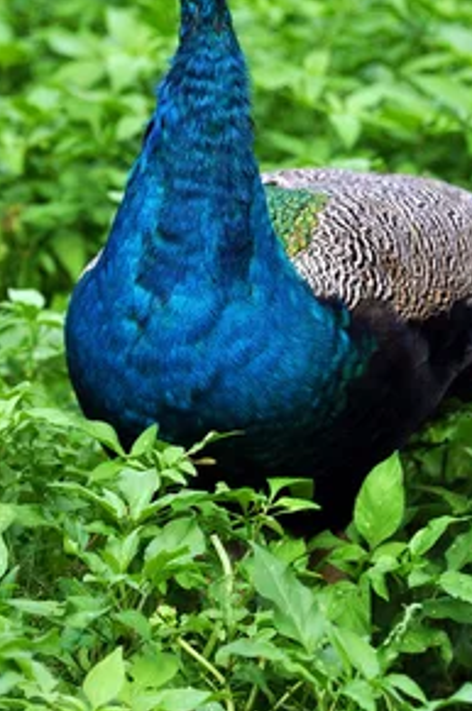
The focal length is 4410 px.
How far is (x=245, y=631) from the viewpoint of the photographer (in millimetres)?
4453

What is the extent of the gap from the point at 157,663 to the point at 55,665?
53 centimetres

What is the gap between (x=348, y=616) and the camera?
4557 millimetres

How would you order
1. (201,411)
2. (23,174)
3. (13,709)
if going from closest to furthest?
(13,709), (201,411), (23,174)

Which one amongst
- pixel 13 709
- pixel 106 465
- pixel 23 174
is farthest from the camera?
pixel 23 174

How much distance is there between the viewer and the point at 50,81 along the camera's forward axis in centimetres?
839

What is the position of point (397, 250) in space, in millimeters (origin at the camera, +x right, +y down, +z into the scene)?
(229, -149, 6262)

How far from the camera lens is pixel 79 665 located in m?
4.45

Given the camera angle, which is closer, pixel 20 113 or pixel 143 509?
pixel 143 509

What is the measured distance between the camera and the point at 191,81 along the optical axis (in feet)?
19.2

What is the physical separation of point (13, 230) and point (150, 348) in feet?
7.50

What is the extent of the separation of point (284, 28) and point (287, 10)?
0.19 meters

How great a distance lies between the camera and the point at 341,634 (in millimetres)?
4201

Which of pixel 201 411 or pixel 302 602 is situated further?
pixel 201 411

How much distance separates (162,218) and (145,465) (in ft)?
3.17

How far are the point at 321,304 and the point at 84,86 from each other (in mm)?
2593

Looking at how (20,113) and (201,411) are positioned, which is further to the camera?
(20,113)

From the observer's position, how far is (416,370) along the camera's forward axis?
20.1ft

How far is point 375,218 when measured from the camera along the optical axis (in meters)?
6.33

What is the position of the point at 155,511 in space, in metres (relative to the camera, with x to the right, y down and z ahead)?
(-0.08, 0.16, 4.58)

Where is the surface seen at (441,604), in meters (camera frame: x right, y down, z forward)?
(0.22, 0.27, 4.82)

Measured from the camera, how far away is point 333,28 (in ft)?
29.9

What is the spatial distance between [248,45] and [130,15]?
0.24 metres
